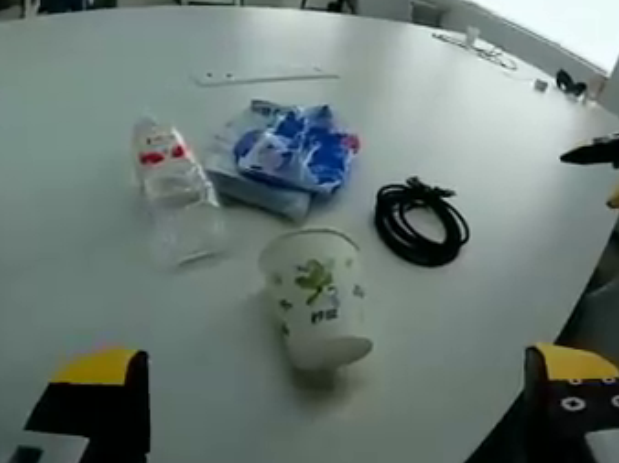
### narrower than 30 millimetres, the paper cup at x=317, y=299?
no

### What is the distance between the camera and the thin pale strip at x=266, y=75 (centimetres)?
I'd say 65.0 centimetres.

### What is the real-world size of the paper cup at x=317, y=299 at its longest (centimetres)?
9.6 centimetres.

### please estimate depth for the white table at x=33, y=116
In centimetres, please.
It's 38.3 centimetres away.

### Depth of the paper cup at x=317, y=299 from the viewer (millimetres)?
Estimated at 228 millimetres.

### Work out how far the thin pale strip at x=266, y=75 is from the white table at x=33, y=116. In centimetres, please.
39.4 centimetres

